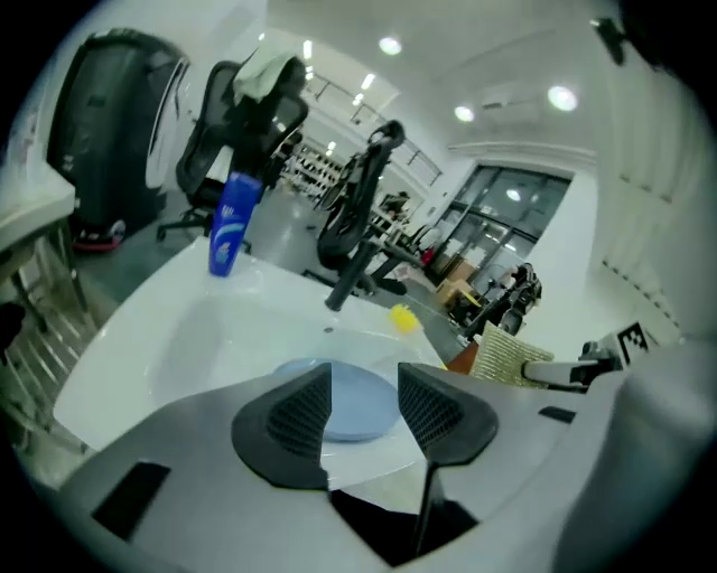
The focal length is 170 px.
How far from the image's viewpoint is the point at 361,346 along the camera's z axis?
16.10 inches

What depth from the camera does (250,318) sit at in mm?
271

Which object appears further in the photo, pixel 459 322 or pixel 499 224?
pixel 499 224

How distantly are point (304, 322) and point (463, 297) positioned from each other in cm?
340.6

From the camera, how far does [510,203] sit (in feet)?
11.228

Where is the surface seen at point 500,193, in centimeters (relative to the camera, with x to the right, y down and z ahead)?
(399.4, -265.8, 373.9)

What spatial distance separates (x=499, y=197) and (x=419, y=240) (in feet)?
8.922

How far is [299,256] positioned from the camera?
1.560 meters

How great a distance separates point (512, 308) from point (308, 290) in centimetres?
268.2

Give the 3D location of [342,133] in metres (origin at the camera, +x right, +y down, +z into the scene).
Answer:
(-0.597, -4.461, 3.991)

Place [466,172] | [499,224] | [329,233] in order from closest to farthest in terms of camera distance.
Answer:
1. [329,233]
2. [499,224]
3. [466,172]

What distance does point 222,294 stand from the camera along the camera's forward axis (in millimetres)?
253

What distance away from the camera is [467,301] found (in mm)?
2918

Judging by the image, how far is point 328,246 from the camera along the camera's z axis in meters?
0.862

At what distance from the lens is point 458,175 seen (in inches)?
184.95

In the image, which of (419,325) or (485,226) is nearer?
(419,325)

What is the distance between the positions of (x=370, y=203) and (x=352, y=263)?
0.503m
